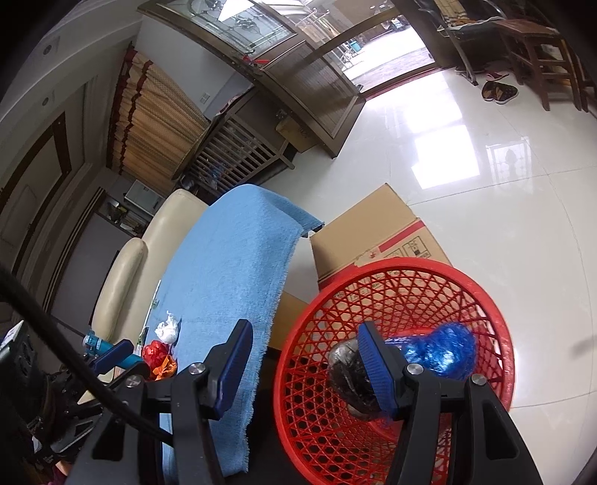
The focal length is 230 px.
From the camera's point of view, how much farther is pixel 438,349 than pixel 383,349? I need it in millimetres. 82
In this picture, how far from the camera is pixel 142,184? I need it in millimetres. 3787
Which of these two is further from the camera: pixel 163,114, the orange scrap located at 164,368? pixel 163,114
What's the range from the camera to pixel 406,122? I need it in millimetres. 1231
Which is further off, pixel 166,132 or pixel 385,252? pixel 166,132
